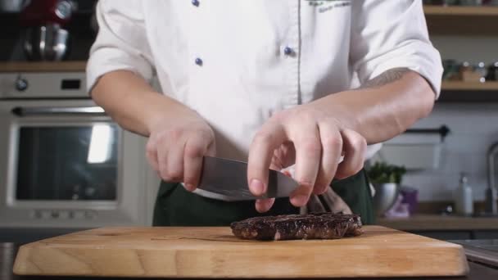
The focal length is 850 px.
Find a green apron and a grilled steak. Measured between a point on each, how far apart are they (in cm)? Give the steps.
Green apron: at (234, 211), depth ~ 128.3 cm
Grilled steak: at (299, 226), depth ~ 103.7 cm
Offset in the image plane ~ 8.3 cm
Depth offset = 128.3 - 103.7 = 24.6 cm
Distance = sqrt(offset in the image plane**2 + depth offset**2) = sqrt(8.3**2 + 24.6**2) = 26.0 cm
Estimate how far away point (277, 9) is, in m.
1.30
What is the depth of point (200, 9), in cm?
133.0
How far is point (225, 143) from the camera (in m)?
1.30
